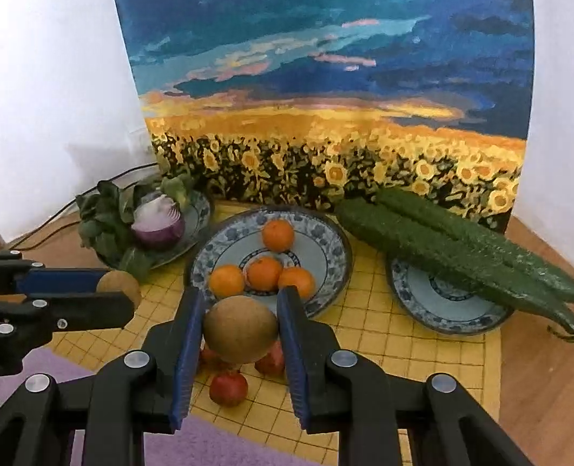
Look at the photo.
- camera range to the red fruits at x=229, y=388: 23.5 centimeters
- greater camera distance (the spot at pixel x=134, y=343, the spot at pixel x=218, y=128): the spot at pixel x=218, y=128
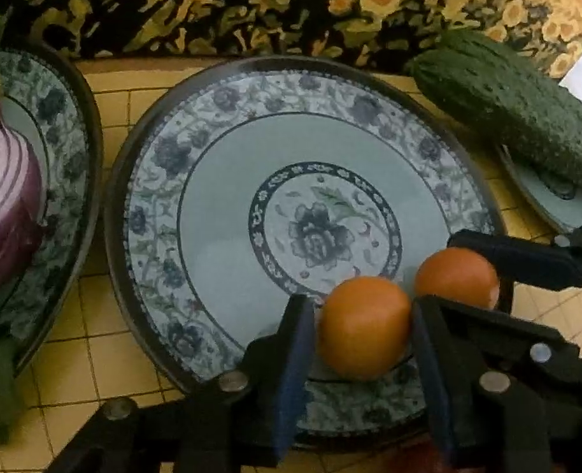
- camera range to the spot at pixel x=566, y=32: 21.9 centimeters
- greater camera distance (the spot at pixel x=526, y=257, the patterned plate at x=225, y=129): the patterned plate at x=225, y=129
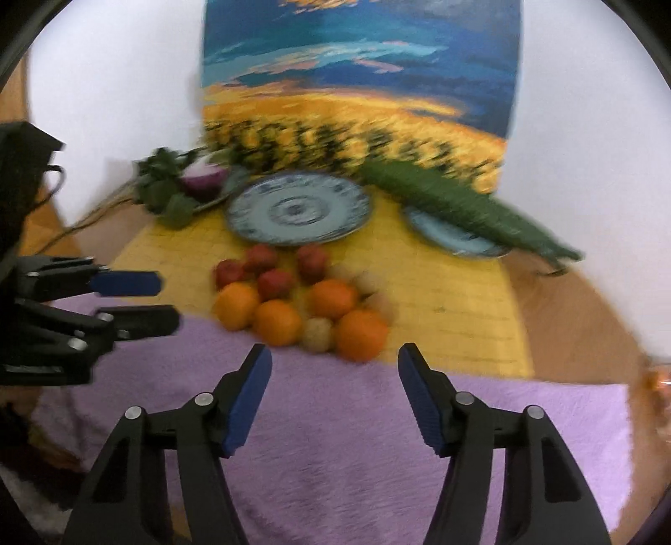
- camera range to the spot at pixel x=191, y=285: 22.4 centimeters
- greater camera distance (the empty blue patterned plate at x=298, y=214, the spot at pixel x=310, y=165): the spot at pixel x=310, y=165
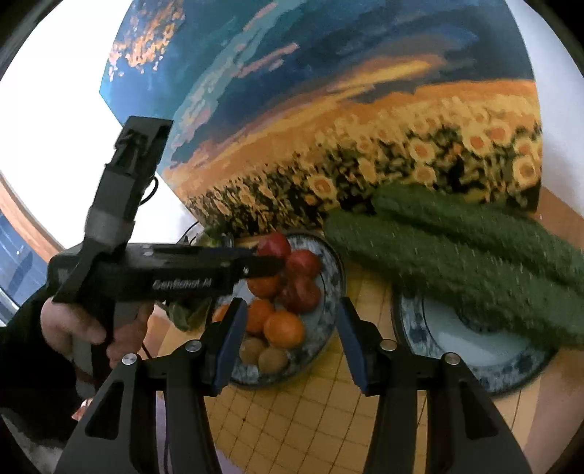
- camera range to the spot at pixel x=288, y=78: 14.3 centimeters
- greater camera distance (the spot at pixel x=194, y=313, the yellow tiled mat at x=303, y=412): the spot at pixel x=194, y=313
